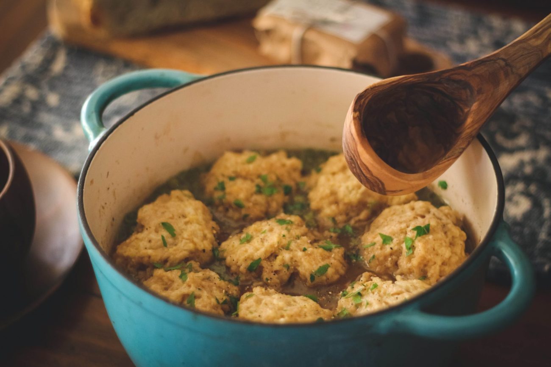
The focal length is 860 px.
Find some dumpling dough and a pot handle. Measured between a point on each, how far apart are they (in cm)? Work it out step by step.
Dumpling dough: pixel (281, 253), depth ~ 53.4 cm
Pot handle: pixel (485, 317), depth ~ 41.6 cm
Difference across the image ~ 9.9 cm
Depth difference = 53.4 - 41.6 = 11.8 cm
Total distance = sqrt(difference across the image**2 + depth difference**2) = sqrt(9.9**2 + 11.8**2) = 15.4 cm
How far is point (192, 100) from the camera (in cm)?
59.2
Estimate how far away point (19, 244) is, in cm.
54.0
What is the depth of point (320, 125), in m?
0.641
